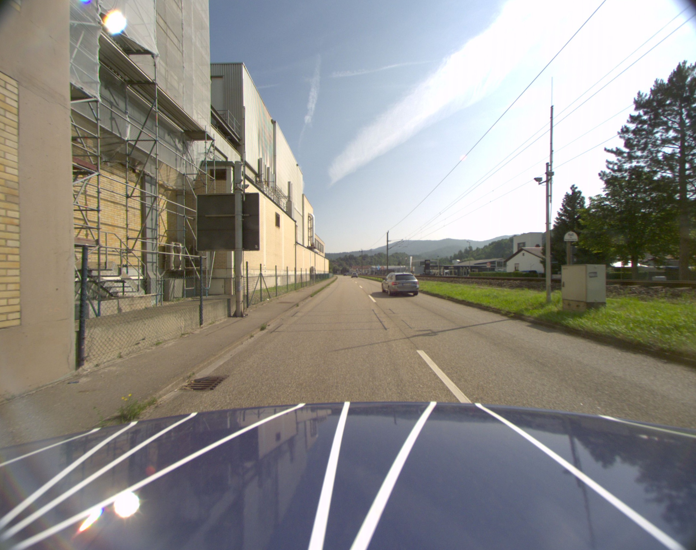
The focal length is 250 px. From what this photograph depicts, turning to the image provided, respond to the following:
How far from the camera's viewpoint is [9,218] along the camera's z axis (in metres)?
2.99

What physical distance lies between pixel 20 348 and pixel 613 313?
457 inches

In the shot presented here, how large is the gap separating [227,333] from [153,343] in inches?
72.7

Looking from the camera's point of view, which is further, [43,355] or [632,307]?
[632,307]

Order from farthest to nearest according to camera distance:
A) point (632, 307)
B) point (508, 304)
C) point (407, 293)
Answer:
1. point (407, 293)
2. point (508, 304)
3. point (632, 307)

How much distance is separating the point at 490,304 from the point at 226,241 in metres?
10.1

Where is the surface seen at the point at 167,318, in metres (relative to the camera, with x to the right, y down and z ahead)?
(-4.08, 0.98, 5.76)

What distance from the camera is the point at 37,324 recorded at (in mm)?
3259

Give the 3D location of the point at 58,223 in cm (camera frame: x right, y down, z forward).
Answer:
(-399, -71, 350)

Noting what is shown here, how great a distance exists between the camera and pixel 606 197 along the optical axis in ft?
86.5

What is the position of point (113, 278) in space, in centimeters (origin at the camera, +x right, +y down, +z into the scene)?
(-882, 14, 958)

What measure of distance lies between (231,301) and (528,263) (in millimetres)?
50974

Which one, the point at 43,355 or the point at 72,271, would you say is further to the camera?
the point at 72,271

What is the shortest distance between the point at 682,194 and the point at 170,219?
34935 millimetres

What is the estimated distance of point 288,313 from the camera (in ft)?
34.3

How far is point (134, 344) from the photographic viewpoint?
15.7ft

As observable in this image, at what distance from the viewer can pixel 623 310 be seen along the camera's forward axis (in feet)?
22.7

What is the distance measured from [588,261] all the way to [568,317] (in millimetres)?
37571

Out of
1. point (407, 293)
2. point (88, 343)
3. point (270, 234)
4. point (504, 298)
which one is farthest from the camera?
point (270, 234)

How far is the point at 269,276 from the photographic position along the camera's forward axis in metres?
19.8

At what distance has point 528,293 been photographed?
11.5 meters

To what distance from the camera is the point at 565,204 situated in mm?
37457

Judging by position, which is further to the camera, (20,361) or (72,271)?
(72,271)
